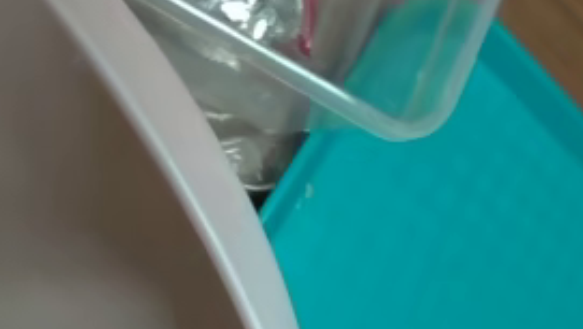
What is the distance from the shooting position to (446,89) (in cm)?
21.7

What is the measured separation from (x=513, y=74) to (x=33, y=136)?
0.30 metres

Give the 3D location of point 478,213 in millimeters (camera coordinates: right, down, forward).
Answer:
(96, 26, 355)

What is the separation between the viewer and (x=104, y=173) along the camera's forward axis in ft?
0.31

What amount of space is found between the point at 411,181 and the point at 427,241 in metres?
0.03

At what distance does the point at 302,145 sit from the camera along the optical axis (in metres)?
0.30

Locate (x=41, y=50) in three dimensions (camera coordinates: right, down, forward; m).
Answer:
(-0.032, -0.014, 0.091)

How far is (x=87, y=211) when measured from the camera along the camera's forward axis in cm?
10.0

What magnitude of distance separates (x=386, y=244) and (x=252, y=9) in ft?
0.41

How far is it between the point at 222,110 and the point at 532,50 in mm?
192

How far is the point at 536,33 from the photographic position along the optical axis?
0.39 m

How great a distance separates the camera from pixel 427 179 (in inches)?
13.43

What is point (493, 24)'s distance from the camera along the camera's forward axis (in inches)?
13.68

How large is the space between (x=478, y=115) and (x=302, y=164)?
11.4 centimetres

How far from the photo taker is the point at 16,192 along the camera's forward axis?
105 millimetres

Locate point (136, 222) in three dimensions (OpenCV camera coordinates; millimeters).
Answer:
(-21, 8, 96)

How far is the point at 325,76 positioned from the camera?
309 mm
